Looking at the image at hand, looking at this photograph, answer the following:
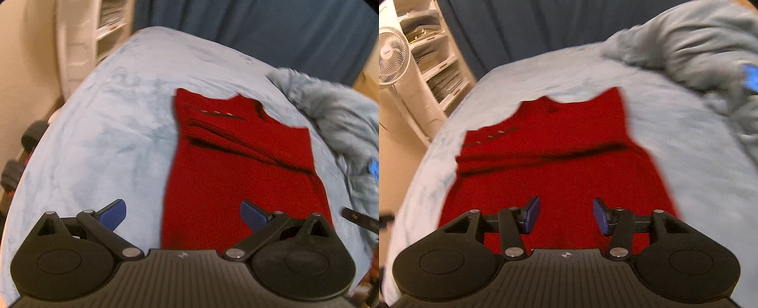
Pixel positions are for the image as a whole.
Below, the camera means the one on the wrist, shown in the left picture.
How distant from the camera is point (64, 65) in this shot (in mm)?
610

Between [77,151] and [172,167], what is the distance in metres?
0.183

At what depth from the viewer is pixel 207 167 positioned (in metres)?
0.342

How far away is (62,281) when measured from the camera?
0.119 feet

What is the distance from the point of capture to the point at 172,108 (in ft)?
1.454

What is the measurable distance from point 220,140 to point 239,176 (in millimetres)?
86

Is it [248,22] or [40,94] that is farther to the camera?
[248,22]

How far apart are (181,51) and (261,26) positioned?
2.272 ft

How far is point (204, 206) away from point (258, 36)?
1.257 m

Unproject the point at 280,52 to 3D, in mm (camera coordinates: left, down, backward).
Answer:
(-723, -776, -1009)

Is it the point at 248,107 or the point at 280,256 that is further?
the point at 248,107

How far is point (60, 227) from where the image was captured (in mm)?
68

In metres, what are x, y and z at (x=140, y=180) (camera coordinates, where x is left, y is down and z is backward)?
(0.072, 0.040, -0.296)

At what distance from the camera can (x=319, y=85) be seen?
24.54 inches

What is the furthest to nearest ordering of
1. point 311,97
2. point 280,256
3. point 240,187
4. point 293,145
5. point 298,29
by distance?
point 298,29
point 311,97
point 293,145
point 240,187
point 280,256

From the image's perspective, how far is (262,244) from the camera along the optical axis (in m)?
0.064

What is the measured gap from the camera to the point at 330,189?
1.427 ft
